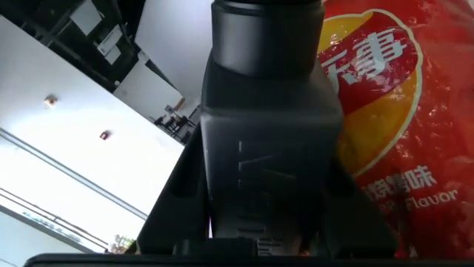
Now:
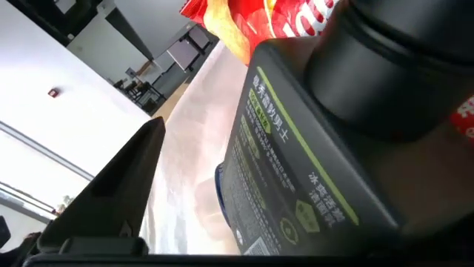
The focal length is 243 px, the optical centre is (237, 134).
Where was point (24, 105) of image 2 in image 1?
[81, 149]
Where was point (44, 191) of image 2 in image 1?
[97, 227]
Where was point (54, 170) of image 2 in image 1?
[105, 207]
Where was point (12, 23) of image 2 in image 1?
[72, 79]
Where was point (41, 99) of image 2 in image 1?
[94, 142]
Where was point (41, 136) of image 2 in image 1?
[95, 176]
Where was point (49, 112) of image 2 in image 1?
[101, 153]
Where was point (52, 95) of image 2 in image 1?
[103, 137]
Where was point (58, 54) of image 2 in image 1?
[107, 101]
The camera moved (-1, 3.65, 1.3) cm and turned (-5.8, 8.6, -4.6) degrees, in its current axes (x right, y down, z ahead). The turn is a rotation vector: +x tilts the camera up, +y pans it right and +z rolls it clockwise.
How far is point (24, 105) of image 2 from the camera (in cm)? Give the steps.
Match in image 1: (81, 149)
Lens distortion: small
Without the rotation = (81, 149) rotated by (5.8, -8.6, 4.6) degrees = (23, 109)
Parallax in y = 109 - 105 = 4 px, too small to triangulate
Depth by eye: about 233.6 cm
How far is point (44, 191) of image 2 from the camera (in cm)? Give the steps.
Match in image 1: (97, 227)
Lens distortion: small
Without the rotation = (97, 227) rotated by (5.8, -8.6, 4.6) degrees = (42, 194)
Parallax in y = 194 - 191 = 3 px, too small to triangulate
Depth by eye: about 248.2 cm
